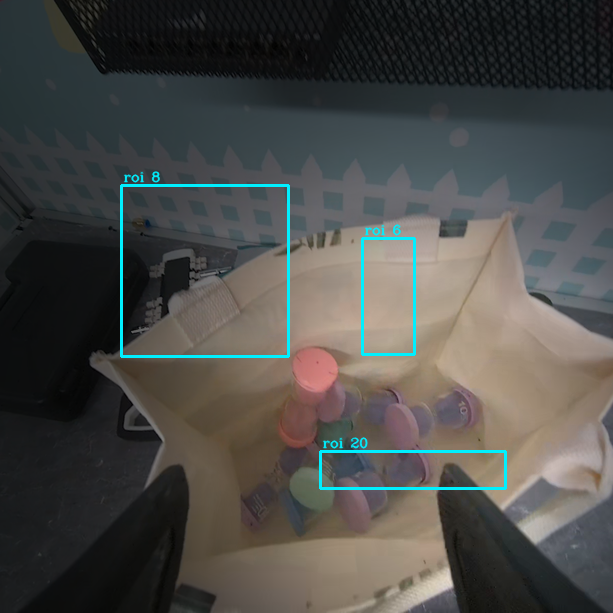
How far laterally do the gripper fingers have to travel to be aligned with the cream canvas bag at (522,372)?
right: 0.15 meters
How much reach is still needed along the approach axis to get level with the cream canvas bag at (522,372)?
0.14 meters
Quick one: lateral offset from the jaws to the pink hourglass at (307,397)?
left: 0.01 meters
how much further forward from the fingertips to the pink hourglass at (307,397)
0.19 meters
